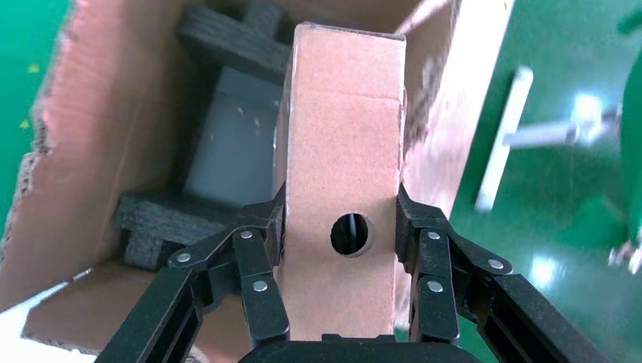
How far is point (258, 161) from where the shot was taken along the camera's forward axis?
53.4cm

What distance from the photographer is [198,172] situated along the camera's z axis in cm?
52.1

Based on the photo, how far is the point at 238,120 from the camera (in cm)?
52.5

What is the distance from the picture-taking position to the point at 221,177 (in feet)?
1.740

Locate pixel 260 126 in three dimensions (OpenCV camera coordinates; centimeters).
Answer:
(-10.1, -9.3, 52.7)

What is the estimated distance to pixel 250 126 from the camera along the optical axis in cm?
52.8

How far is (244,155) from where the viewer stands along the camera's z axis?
0.533m

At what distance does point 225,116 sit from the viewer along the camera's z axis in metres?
0.521

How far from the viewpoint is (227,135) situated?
0.524 meters

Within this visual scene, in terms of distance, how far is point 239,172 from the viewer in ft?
1.754
